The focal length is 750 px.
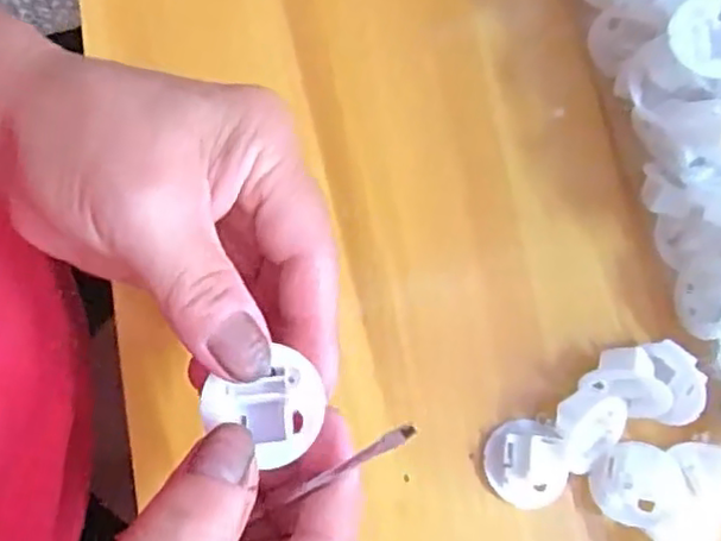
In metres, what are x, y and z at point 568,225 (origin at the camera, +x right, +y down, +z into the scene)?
(0.090, -0.020, 0.337)

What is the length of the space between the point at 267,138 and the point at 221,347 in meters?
0.059

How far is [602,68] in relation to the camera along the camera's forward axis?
1.106 ft

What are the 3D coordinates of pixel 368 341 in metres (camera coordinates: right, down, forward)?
(0.003, 0.029, 0.309)

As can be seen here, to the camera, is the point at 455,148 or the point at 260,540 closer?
the point at 260,540

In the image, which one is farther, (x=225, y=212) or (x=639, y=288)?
(x=639, y=288)

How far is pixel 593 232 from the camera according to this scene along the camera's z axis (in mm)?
336

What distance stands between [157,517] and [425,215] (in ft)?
0.637

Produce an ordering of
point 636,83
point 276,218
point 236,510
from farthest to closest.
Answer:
1. point 636,83
2. point 276,218
3. point 236,510

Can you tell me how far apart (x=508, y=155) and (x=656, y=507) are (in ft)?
0.510

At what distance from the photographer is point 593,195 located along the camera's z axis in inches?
13.49

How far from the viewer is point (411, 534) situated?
0.300m

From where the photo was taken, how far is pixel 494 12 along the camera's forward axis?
355mm

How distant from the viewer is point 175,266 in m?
0.188

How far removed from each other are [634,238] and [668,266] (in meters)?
0.018

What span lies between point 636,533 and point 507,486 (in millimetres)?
55

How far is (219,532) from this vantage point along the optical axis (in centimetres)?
17.4

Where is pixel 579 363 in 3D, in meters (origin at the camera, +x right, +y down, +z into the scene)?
(0.089, 0.038, 0.316)

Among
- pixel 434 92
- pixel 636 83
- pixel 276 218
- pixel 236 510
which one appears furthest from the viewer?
pixel 434 92

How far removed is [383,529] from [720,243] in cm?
17.3

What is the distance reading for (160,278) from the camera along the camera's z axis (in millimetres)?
188

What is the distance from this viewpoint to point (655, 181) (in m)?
0.319
